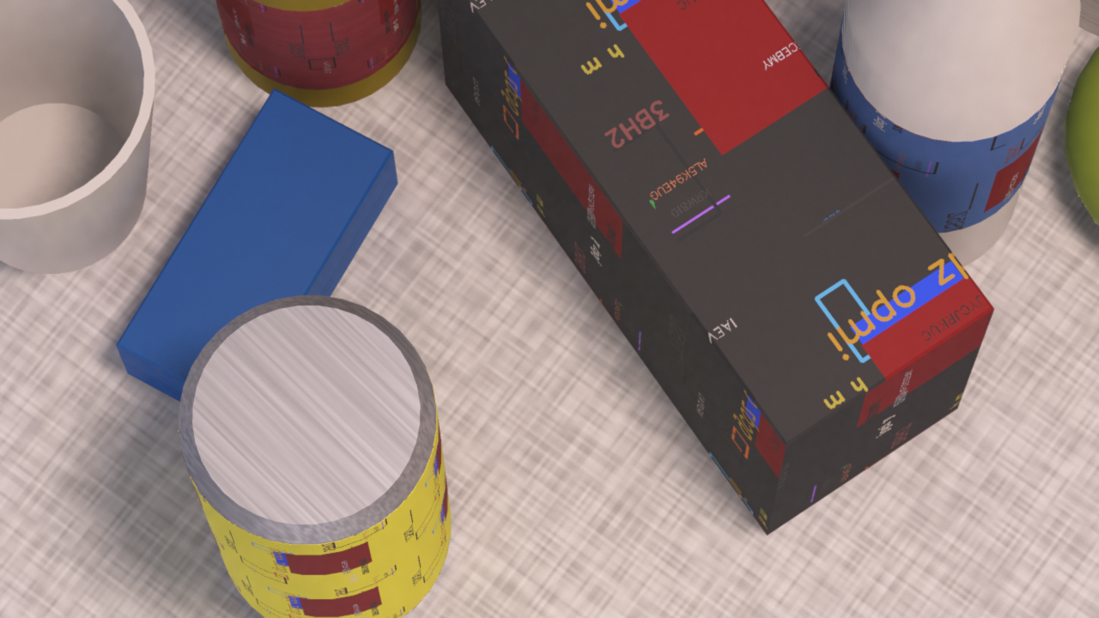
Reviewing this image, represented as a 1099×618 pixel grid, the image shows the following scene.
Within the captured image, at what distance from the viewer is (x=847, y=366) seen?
3.119 feet

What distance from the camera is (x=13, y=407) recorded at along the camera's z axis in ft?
3.448

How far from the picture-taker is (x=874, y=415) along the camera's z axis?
3.218 feet

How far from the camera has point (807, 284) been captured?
3.142ft

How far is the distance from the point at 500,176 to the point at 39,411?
0.496 ft

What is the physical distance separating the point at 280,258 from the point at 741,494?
14.7 cm

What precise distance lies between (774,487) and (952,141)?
0.358ft

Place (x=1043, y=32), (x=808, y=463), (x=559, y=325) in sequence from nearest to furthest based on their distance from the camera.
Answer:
(x=1043, y=32) → (x=808, y=463) → (x=559, y=325)

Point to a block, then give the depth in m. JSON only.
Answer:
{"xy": [261, 235], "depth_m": 1.035}

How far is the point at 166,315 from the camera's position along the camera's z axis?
1.028 metres

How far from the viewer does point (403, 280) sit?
106.2cm

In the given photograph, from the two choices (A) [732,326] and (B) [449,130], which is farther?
(B) [449,130]

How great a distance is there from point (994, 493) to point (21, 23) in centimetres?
30.8

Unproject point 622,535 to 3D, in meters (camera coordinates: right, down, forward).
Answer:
(0.021, 0.065, 1.039)

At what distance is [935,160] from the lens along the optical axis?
0.966 meters

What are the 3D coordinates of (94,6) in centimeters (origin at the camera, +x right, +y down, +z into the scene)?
(-12.7, -8.4, 101.2)

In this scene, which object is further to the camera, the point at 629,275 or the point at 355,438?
the point at 629,275

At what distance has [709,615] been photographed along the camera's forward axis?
103.1 cm
